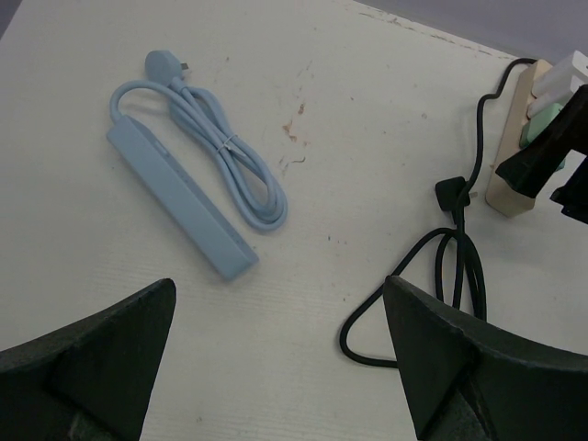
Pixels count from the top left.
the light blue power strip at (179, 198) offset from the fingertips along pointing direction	15 cm
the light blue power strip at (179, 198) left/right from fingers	Left 10 cm
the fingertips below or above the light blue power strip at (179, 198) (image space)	Below
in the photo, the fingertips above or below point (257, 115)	Below
